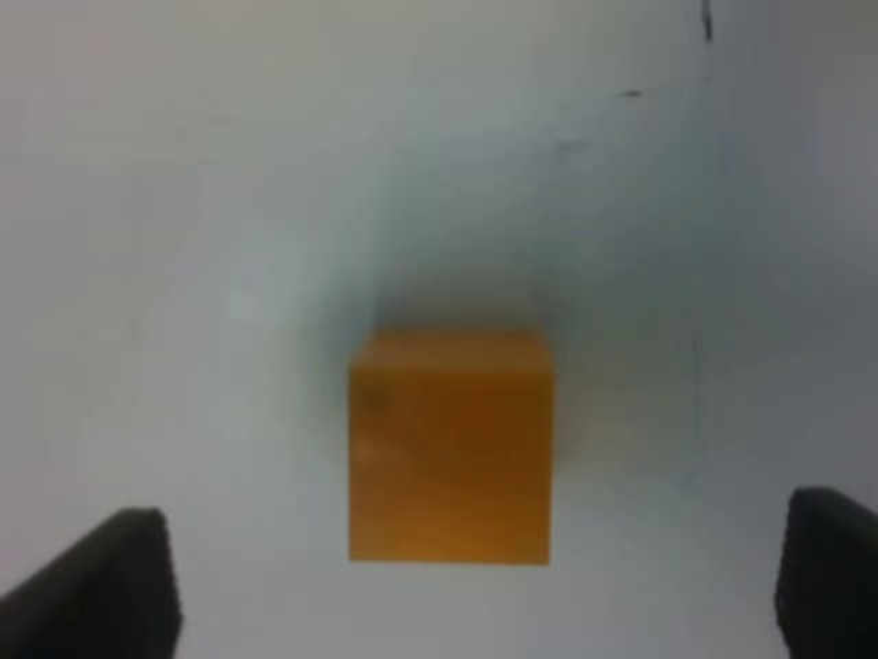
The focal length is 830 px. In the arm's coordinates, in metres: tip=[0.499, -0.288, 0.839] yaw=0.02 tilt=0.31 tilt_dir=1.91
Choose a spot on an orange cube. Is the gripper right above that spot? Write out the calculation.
Orange cube: at (452, 445)
Where the gripper would land: (468, 466)
Gap right in the picture ≈ -0.003 m
Gap up in the picture ≈ 0.004 m
Picture right, in the arm's axes = (cos(yaw), sin(yaw)) = (cos(0.02), sin(0.02)) = (1.000, 0.020)
Picture up, in the arm's axes = (-sin(yaw), cos(yaw)) = (-0.020, 1.000)
Move = gap right * picture right + gap up * picture up = -0.003 * (1.000, 0.020) + 0.004 * (-0.020, 1.000) = (-0.003, 0.004) m
New position = tip + move = (0.499, -0.288) + (-0.003, 0.004) = (0.496, -0.284) m
Length of the move = sqrt((-0.003)^2 + 0.004^2) = 0.005 m
Lined up (within 0.02 m)? 0.005 < 0.02, so yes
